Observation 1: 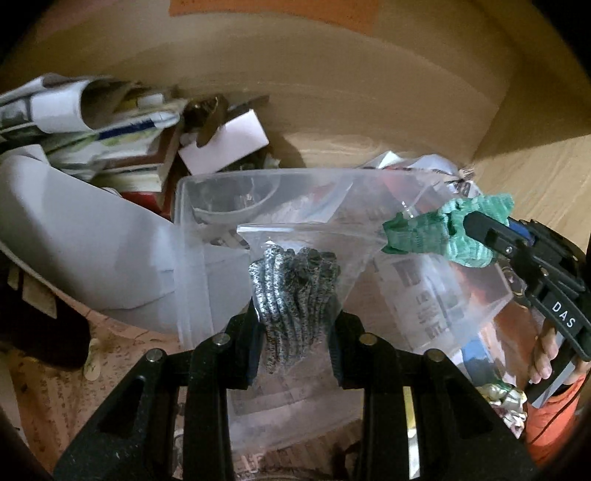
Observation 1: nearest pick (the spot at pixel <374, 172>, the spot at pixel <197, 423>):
spot at pixel <197, 423>
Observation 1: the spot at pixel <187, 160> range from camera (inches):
6.6
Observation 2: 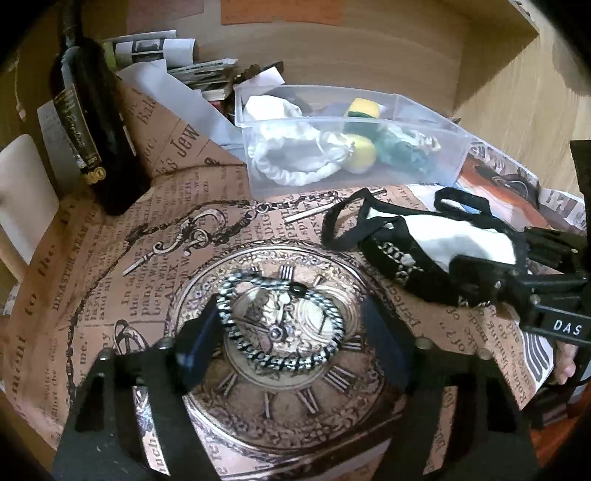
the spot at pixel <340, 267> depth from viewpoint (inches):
5.7
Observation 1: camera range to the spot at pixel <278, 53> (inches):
6.7
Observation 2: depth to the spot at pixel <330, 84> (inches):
14.0
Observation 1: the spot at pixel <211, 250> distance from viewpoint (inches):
7.6
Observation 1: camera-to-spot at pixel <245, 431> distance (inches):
4.5
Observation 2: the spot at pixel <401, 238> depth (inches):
5.1
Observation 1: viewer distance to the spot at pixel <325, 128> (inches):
10.3
